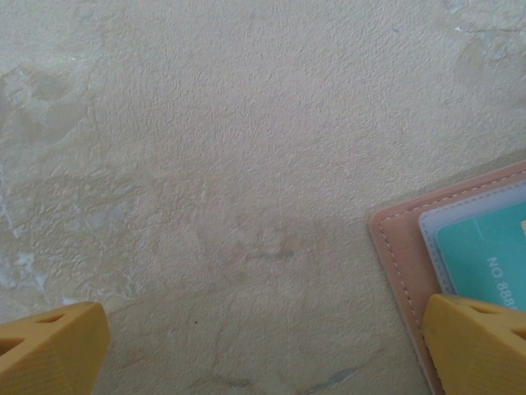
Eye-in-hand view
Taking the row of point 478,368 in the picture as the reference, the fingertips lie above it.
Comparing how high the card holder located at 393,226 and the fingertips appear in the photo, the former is higher.
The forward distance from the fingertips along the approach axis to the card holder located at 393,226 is 1.7cm.
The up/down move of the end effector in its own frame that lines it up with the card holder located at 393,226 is 1.9cm up.
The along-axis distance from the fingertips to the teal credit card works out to 0.7cm.
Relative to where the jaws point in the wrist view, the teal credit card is 1.9cm up.
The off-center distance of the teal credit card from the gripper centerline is 6.3cm right.
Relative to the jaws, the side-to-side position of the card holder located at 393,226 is 4.1cm right.
